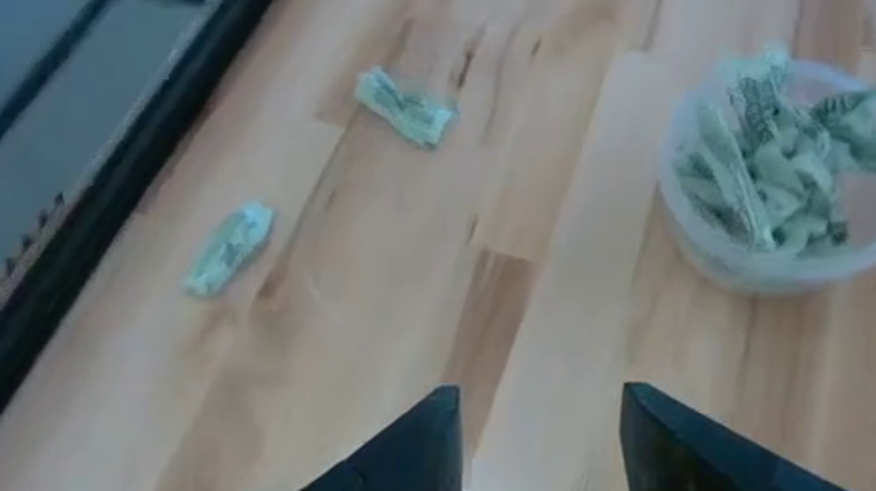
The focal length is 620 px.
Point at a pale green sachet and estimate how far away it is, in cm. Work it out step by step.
Location: (236, 241)
Edges: (189, 291), (268, 207)
Apparent span = sqrt((268 - 189)**2 + (291 - 207)**2) = 115 px
True span ~ 5.8 cm
Distance from the camera = focal length * true span / apparent span = 620 * 5.8 / 115 = 31.3 cm
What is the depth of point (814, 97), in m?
0.271
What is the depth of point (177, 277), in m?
0.314
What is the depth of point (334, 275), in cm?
30.5
